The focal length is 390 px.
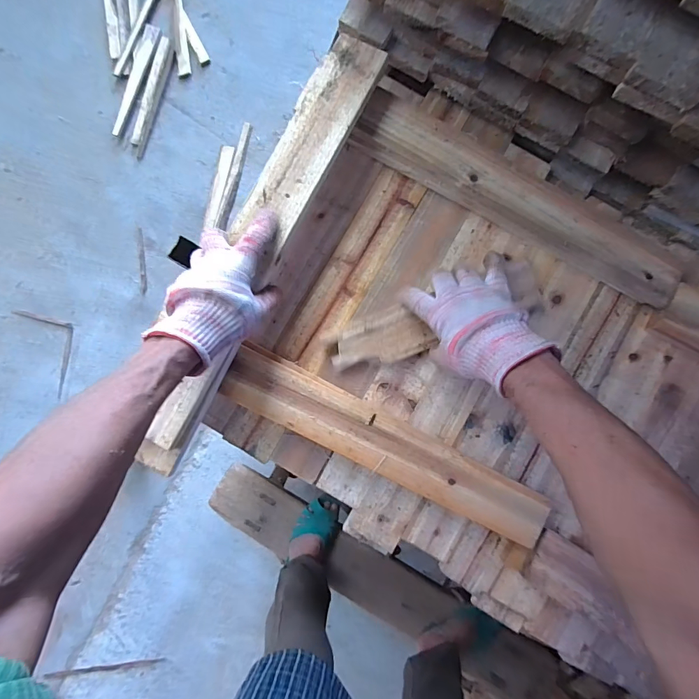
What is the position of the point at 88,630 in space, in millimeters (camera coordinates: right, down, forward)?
(-1041, 1122, 1564)

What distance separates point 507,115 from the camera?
47.2cm

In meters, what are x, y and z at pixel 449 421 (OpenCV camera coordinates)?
(0.123, 0.088, 0.481)

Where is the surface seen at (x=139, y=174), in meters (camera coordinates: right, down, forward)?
(-0.855, -0.712, 1.596)

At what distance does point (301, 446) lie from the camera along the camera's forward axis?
18.69 inches

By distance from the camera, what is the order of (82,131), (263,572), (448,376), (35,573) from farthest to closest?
1. (82,131)
2. (263,572)
3. (448,376)
4. (35,573)

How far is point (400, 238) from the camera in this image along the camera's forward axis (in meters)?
0.493

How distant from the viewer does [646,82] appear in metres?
0.343

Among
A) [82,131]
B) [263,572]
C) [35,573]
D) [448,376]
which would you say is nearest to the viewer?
[35,573]

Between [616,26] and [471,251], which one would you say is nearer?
[616,26]

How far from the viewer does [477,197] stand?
475mm

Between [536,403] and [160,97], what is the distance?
6.407 feet

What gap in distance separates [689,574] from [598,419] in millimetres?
102

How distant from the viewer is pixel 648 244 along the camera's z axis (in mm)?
473

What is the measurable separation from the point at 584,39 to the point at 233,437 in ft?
1.744

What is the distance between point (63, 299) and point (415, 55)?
1.693 m

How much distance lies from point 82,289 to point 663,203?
186.5cm

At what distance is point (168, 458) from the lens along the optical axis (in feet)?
1.380

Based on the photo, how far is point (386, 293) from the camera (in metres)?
0.488

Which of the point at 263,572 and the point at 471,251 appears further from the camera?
the point at 263,572

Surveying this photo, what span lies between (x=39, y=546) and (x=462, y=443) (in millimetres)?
406

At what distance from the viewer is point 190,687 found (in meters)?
1.468
